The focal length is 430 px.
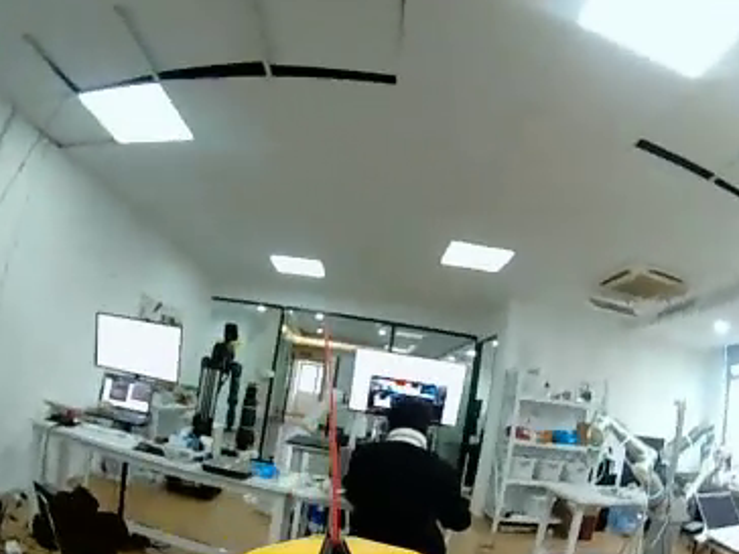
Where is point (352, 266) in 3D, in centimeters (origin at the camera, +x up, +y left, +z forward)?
(11.3, 18.9, 473.1)

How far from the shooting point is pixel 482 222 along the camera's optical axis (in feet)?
10.514

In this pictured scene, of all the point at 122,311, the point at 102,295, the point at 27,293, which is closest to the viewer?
the point at 27,293

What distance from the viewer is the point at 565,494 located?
99.45 inches

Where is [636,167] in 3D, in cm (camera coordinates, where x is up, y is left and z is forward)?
(68.8, -150.9, 204.5)

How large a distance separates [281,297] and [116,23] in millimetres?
3917

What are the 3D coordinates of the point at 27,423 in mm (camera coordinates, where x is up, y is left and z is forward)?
(-959, 2524, 2272)

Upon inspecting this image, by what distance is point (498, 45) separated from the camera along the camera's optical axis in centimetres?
154.6

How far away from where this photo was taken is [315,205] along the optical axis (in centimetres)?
338.3

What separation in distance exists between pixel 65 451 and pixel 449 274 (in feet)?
12.612

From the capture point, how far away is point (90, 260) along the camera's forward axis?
3.130 m

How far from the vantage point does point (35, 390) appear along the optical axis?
7.877 feet

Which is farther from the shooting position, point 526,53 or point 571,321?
point 571,321

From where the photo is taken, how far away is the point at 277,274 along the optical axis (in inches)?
202.66

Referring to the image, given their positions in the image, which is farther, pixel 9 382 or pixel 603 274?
pixel 603 274

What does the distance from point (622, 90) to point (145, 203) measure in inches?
149.89

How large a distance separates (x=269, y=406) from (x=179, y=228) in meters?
2.269

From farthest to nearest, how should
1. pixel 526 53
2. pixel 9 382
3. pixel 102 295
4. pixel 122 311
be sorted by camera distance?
pixel 122 311 > pixel 102 295 > pixel 9 382 > pixel 526 53

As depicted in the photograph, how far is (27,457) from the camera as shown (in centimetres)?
222.5

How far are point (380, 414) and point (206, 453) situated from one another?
3.146ft

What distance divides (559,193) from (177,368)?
261.6 centimetres

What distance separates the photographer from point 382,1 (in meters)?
1.413

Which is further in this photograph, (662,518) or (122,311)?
(122,311)
